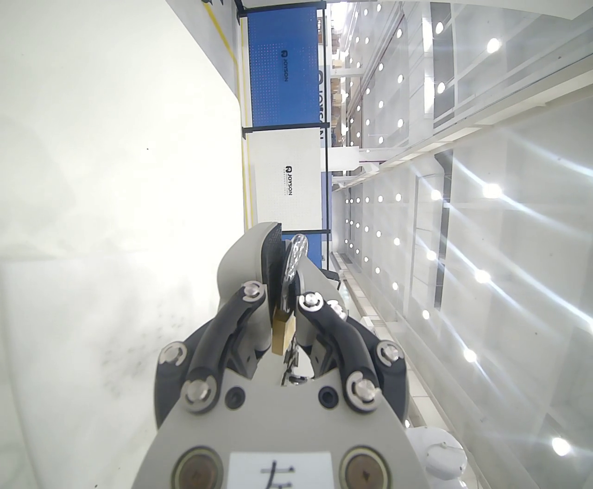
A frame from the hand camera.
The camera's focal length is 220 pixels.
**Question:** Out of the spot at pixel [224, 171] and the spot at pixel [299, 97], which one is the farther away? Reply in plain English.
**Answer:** The spot at pixel [299, 97] lies farther out.

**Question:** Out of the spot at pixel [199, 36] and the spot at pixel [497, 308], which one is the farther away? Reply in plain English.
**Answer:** The spot at pixel [497, 308] lies farther out.

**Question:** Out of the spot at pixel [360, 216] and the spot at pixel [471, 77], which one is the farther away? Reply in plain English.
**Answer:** The spot at pixel [360, 216] lies farther out.

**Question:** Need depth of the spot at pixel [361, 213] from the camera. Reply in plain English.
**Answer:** Roughly 7.14 meters from the viewpoint.

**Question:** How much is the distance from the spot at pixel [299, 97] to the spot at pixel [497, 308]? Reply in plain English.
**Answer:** That's roughly 4.14 meters.

